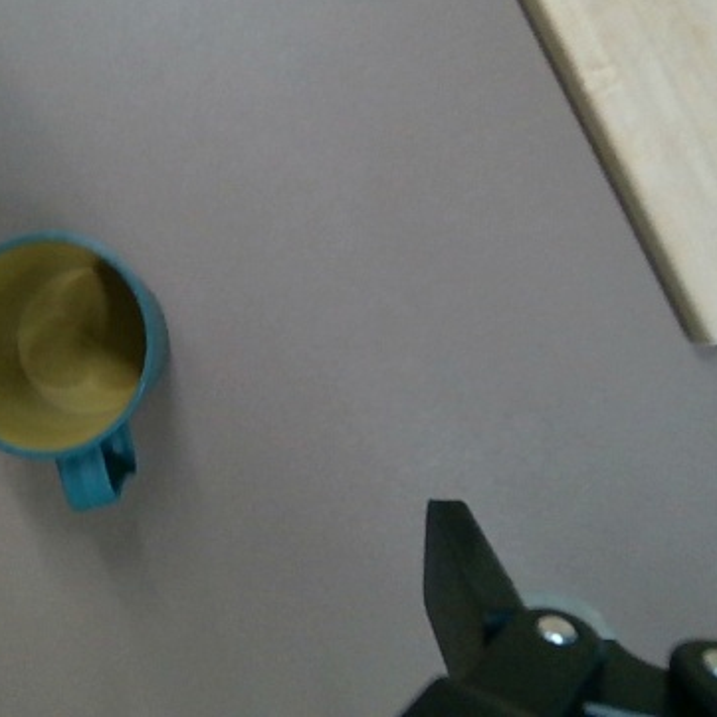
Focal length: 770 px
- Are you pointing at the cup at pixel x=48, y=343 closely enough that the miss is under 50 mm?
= No.
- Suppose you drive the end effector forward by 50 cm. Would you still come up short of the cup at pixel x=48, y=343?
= No.
